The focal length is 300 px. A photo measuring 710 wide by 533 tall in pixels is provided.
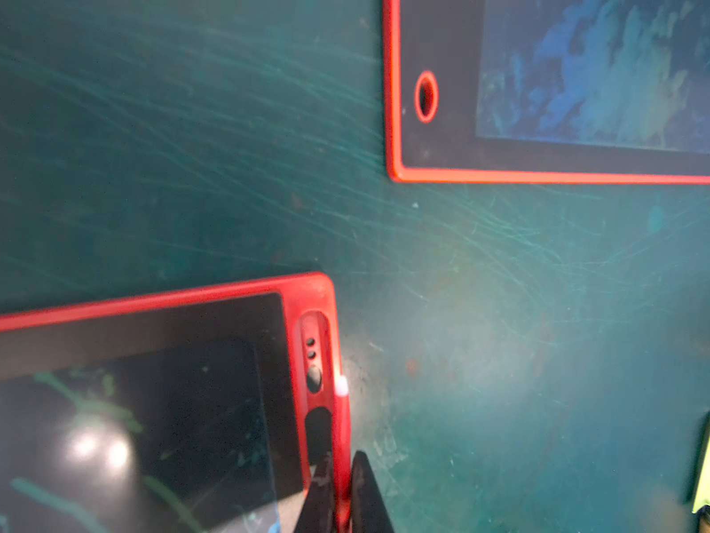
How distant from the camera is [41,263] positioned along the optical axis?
0.061 m

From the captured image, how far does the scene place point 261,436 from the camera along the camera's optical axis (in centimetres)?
8.7

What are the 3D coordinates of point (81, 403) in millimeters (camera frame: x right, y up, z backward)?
(-66, -31, -68)

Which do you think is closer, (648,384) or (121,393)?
(121,393)

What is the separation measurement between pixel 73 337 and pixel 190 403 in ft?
0.101

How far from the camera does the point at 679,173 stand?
146mm

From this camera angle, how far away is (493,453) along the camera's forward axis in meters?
0.132

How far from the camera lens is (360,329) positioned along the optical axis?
95 millimetres

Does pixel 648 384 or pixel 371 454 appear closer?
pixel 371 454

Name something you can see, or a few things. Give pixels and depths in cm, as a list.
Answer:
- pen groove (315,368): 9.0 cm
- red stylus (342,423): 8.2 cm

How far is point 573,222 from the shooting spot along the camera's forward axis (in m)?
0.125

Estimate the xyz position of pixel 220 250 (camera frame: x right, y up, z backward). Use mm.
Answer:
(-34, 4, -75)

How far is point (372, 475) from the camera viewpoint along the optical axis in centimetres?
7.9

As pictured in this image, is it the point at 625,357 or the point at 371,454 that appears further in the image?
the point at 625,357

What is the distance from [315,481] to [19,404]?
0.235 feet

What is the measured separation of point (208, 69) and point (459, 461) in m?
0.152

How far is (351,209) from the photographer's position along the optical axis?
87 mm

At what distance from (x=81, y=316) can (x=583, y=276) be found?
17.5 cm
